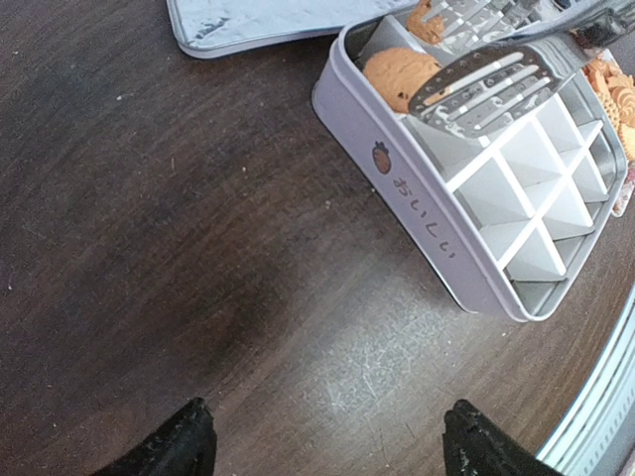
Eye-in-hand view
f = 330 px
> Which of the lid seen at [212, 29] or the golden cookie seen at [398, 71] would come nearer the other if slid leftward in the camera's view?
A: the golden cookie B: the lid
A
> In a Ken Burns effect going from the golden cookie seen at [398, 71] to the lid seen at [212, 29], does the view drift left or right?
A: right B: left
B
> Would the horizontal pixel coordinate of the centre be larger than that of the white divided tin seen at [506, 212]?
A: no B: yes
A
